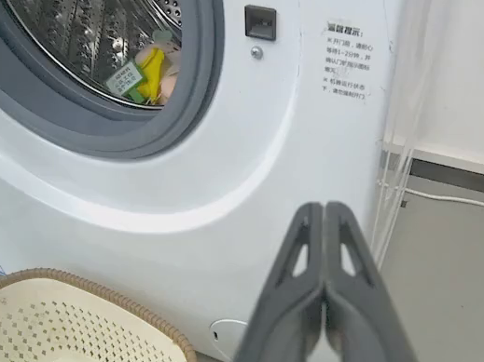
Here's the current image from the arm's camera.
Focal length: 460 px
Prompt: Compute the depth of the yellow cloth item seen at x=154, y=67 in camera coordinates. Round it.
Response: 23 in

